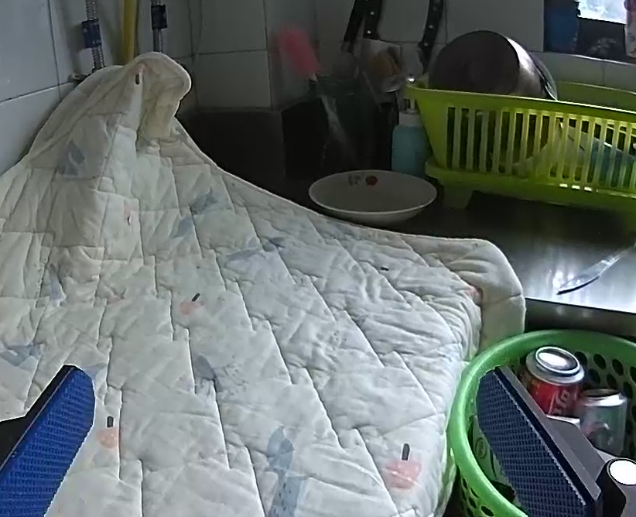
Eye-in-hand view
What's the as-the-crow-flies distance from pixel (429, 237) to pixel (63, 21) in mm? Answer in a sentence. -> I get 575 mm.
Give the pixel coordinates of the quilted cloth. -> (143, 340)
